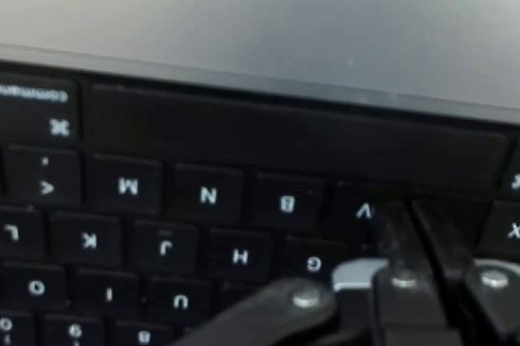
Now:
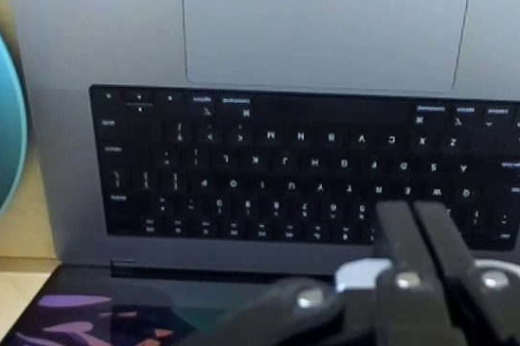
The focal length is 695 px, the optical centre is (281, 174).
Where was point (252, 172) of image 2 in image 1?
[82, 267]
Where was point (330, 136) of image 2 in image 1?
[283, 202]
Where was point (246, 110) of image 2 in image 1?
[59, 119]
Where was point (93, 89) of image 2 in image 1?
out of view
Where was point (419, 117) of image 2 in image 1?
out of view
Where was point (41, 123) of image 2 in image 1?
out of view
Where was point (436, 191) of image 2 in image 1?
out of view
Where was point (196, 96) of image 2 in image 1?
out of view
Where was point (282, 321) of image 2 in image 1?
on the gripper
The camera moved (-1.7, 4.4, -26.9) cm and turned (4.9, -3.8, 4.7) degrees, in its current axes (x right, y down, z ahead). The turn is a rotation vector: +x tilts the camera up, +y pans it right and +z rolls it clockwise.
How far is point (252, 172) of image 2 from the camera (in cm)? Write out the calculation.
Same point in image 1: (82, 267)
Lens distortion: small
With the camera's turn undone = (82, 267) rotated by (-4.9, 3.8, -4.7) degrees = (139, 341)
Disparity in y = 341 - 172 = 169 px
Pixels from centre = 341 - 174 = 167 px
Depth = (focal length × move down - pixels from centre × move ahead) / disparity = (695 × 4.4 - 167 × (-26.9)) / 169 = (3058 - (-4492.3)) / 169 = 7550.3 / 169 = 44.7 cm
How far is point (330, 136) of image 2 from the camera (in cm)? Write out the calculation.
Same point in image 1: (283, 202)
Lens distortion: small
With the camera's turn undone = (283, 202) rotated by (-4.9, 3.8, -4.7) degrees = (334, 260)
Disparity in y = 260 - 136 = 124 px
Pixels from centre = 260 - 174 = 86 px
Depth = (focal length × move down - pixels from centre × move ahead) / disparity = (695 × 4.4 - 86 × (-26.9)) / 124 = (3058 - (-2313.4)) / 124 = 5371.4 / 124 = 43.3 cm
